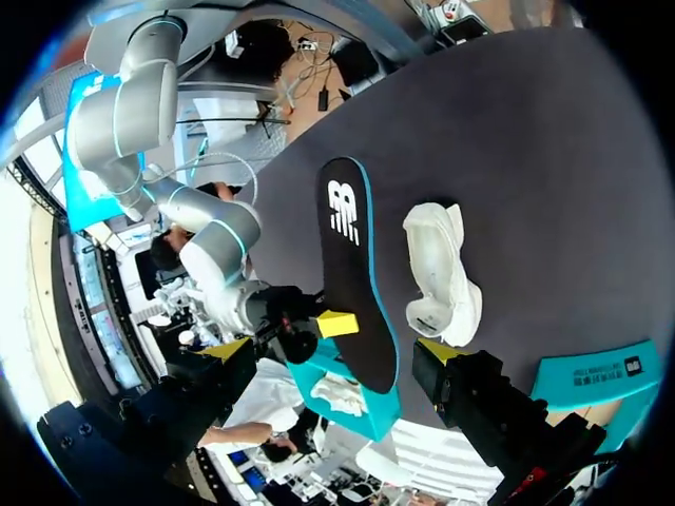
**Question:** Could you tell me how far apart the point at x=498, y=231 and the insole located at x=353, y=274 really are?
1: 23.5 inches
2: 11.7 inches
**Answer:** 2

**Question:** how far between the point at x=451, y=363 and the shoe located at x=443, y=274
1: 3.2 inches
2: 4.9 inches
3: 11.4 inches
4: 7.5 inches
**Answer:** 3

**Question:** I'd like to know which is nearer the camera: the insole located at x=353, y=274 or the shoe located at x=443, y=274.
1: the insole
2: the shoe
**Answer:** 1

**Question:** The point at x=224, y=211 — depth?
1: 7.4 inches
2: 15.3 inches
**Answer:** 2

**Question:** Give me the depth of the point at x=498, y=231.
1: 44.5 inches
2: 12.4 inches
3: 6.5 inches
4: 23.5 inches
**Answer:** 2

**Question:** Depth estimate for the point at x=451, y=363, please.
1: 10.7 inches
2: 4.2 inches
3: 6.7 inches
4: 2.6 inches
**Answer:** 4

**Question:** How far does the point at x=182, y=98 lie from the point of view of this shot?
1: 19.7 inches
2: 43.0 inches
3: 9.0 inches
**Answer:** 2

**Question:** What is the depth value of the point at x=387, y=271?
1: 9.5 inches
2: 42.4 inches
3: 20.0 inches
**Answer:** 3

